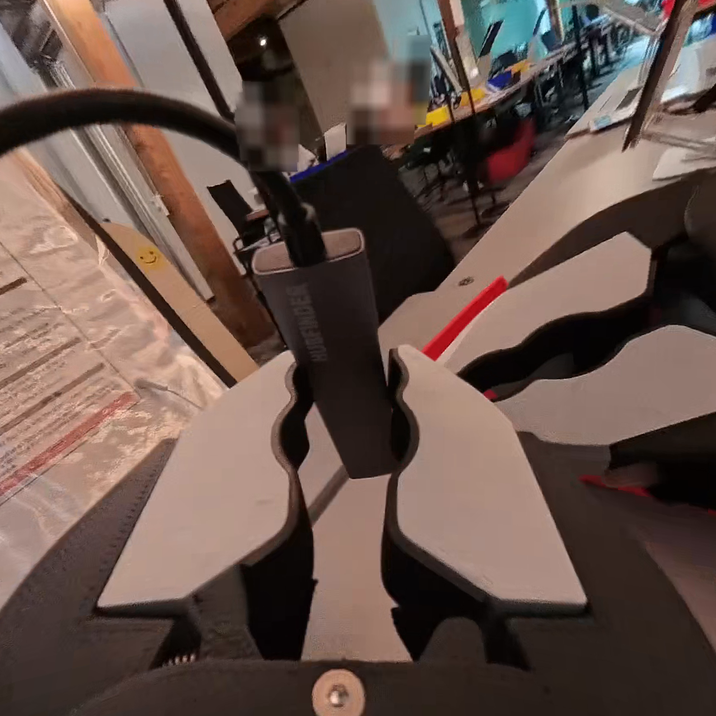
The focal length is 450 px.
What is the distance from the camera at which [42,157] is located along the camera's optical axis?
3.544 m

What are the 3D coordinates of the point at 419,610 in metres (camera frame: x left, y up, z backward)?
(-0.010, -0.042, -0.071)

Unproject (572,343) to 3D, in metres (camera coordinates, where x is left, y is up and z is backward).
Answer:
(-0.070, 0.004, -0.148)

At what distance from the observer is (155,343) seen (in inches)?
15.48

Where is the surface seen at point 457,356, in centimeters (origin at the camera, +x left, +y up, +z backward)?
(-3.2, -0.1, -14.6)

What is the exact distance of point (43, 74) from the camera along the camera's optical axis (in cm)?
394.0

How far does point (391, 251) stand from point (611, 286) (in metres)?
1.020

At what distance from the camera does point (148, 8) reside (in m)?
4.798

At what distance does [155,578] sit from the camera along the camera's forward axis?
0.211ft

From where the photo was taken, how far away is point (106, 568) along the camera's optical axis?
0.065 meters

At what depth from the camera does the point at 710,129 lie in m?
1.046

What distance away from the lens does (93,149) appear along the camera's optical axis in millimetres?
4241

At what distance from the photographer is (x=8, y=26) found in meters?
3.543
